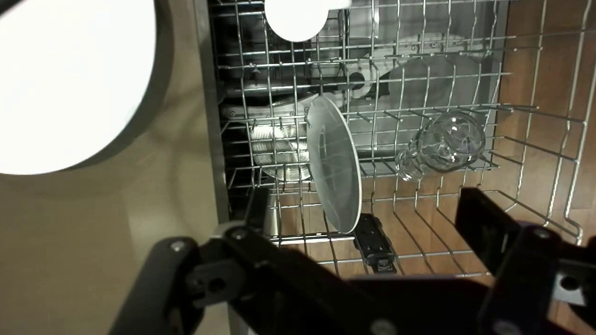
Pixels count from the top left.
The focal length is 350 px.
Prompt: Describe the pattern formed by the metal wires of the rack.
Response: The wires cross each other to form an open grid.

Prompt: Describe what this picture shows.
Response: A robot's dark gripper is over an open dishwasher rack holding a plate and a clear glass, with a large white round object on the surface to the left.

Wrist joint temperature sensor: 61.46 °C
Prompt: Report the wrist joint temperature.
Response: The wrist joint temperature is 61.46 °C.

Prompt: Order pixel (455, 66) and pixel (95, 40) by distance to the camera: which is closest?
Response: pixel (95, 40)

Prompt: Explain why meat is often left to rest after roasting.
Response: Resting lets the juices settle back through the meat, so less is lost when it is carved.

Prompt: From where this photo was taken, how far away is pixel (283, 125), in centimetres? A rough figure will do. Number only.
Response: 59

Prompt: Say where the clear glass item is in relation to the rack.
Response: The clear glass item is in the wire rack, to the right of the upright plate.

Prompt: Who is nearer to the camera, pixel (111, 22) or pixel (402, 182)?
Response: pixel (111, 22)

Prompt: Order pixel (551, 234) and the white plate @ (333, 162) by distance to the camera: which is closest?
Response: pixel (551, 234)

